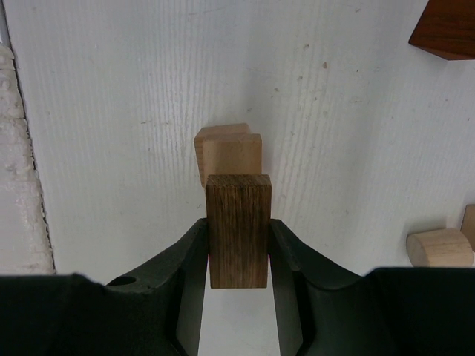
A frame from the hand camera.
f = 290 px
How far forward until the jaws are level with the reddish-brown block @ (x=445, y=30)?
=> approximately 83mm
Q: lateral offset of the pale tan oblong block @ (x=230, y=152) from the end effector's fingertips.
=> left by 5mm
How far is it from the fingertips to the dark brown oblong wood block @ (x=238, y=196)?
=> approximately 24mm
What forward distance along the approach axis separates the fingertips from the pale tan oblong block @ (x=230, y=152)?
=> approximately 23mm
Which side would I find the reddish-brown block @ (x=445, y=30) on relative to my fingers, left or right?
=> right
